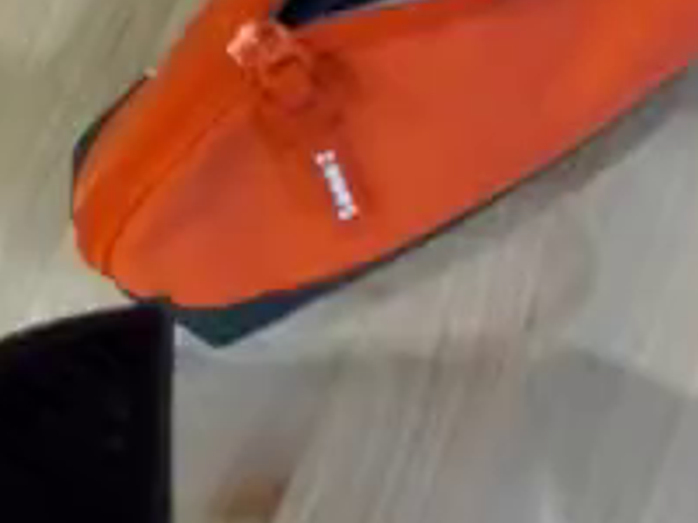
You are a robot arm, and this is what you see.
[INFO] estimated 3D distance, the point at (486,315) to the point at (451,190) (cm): 5.5
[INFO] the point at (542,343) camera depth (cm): 37.6
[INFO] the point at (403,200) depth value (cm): 33.2
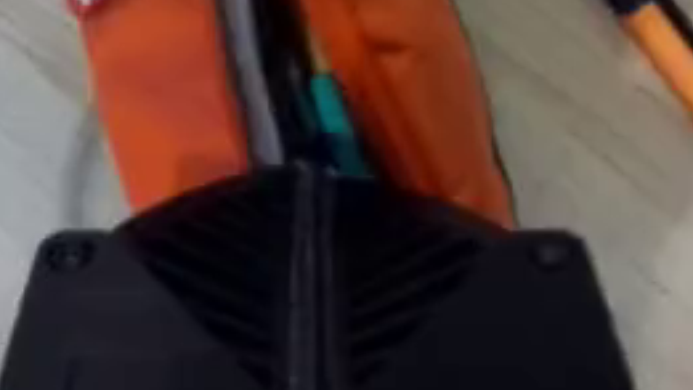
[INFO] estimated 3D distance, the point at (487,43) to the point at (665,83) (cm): 5.1
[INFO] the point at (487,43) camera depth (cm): 27.5
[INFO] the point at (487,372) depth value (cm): 12.6
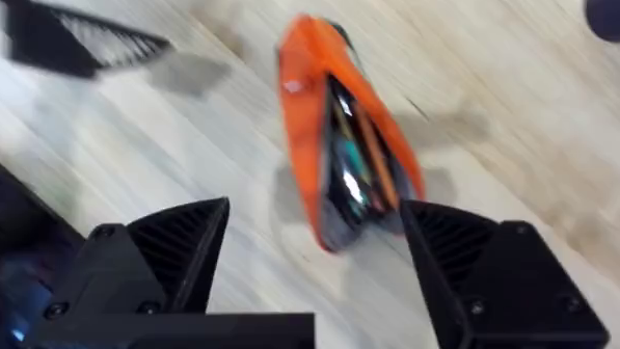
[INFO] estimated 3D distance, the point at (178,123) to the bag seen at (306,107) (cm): 17.5
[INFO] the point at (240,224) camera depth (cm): 44.7
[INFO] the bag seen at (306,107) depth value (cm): 34.5
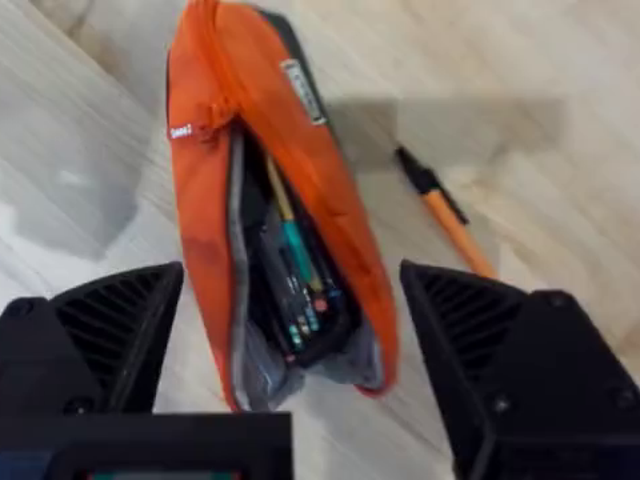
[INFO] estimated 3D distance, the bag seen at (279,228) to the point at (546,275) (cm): 17.6
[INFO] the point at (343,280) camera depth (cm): 28.6
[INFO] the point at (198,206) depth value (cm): 24.6
